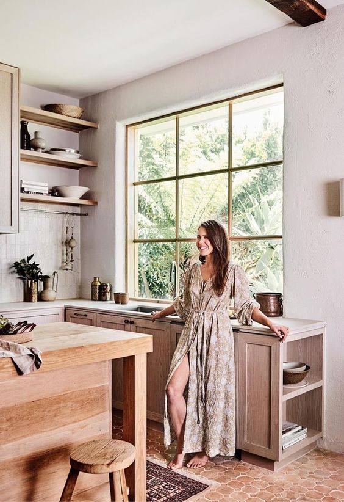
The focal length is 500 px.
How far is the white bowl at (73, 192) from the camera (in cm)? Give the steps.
Edge pixels: (52, 189), (89, 191)
Physical span ≈ 37.0 cm
Span in pixels = √((89 − 52)² + (191 − 189)²) = 37 px
Depth = focal length × physical span ÷ span in pixels = 500 × 37.0 ÷ 37 = 500.0 cm
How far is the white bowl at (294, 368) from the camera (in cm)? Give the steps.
Edge pixels: (282, 366), (306, 367)
Physical span ≈ 16.0 cm
Span in pixels = √((306 − 282)² + (367 − 366)²) = 24 px
Depth = focal length × physical span ÷ span in pixels = 500 × 16.0 ÷ 24 = 333.3 cm
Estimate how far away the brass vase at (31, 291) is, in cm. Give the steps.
Edge pixels: (31, 280), (31, 302)
Physical span ≈ 21.4 cm
Span in pixels = 302 − 280 = 22 px
Depth = focal length × physical span ÷ span in pixels = 500 × 21.4 ÷ 22 = 486.4 cm
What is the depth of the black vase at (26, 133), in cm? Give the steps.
Edge pixels: (25, 121), (25, 149)
Physical span ≈ 27.3 cm
Span in pixels = 149 − 121 = 28 px
Depth = focal length × physical span ÷ span in pixels = 500 × 27.3 ÷ 28 = 487.5 cm
